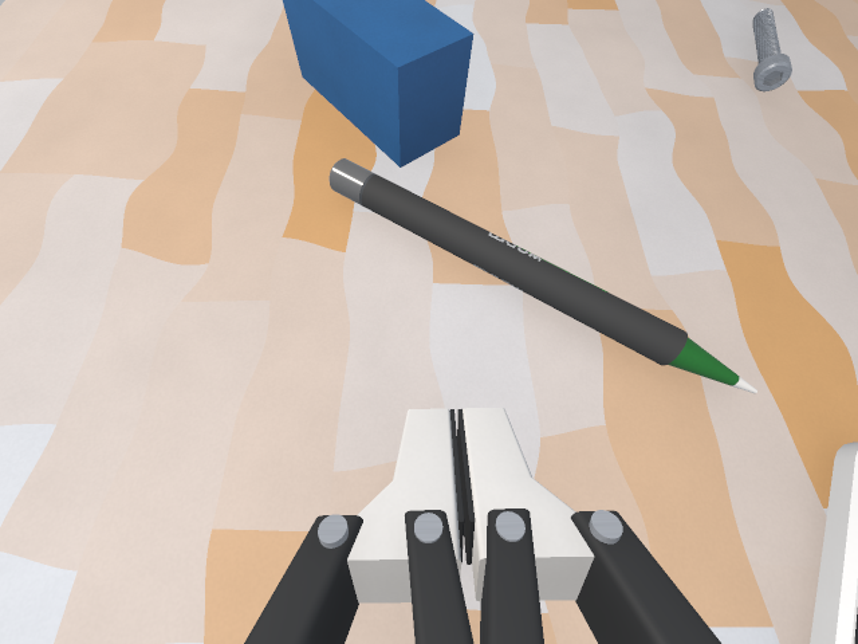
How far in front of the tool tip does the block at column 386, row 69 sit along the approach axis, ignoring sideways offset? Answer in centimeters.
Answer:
approximately 7.1 centimeters
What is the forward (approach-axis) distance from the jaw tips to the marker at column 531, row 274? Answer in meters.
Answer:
approximately 0.037 meters
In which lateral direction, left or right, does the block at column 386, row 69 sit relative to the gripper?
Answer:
left
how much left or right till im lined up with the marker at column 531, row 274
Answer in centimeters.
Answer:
right: 2.4 centimeters
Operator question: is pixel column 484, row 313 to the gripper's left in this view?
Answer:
no
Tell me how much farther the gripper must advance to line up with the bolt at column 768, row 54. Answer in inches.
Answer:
approximately 5.7 inches
